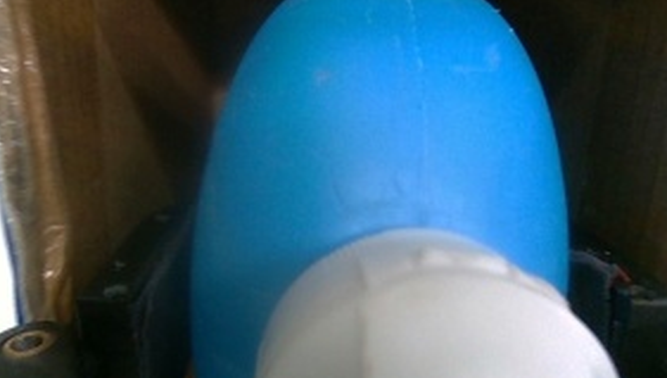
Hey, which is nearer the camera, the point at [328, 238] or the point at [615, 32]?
The point at [328, 238].
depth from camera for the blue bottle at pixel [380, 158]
0.07 meters.
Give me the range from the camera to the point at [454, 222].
0.07 meters.
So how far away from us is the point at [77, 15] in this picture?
0.07 meters.
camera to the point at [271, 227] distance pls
0.07 meters.
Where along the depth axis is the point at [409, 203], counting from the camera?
0.07 meters.
